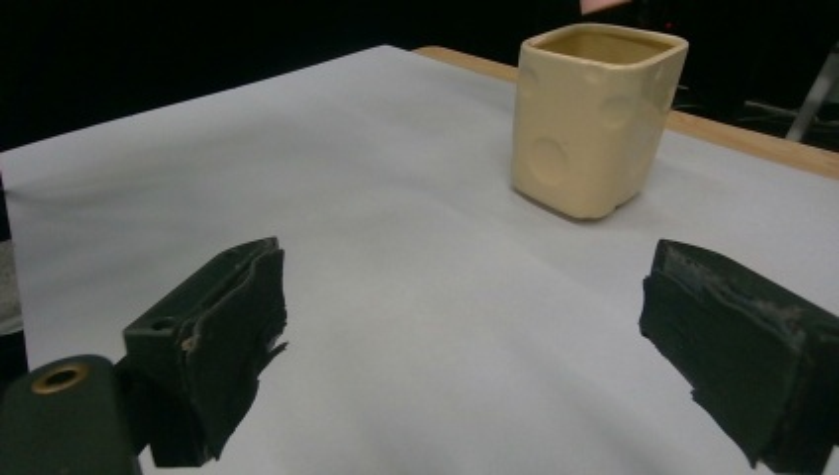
Question: Do you know how wide the pale yellow square cup is? In cm, please.
Answer: Around 9.6 centimetres, I'd say.

